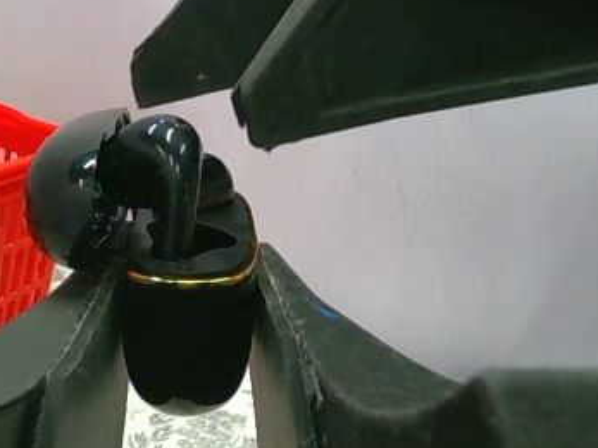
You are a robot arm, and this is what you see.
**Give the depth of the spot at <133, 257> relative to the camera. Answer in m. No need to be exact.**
0.11 meters

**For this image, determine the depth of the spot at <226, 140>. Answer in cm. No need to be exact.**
77 centimeters

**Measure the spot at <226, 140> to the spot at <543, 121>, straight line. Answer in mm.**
326 millimeters

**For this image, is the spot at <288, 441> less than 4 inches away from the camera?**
Yep

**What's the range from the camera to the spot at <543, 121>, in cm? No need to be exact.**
68 centimeters

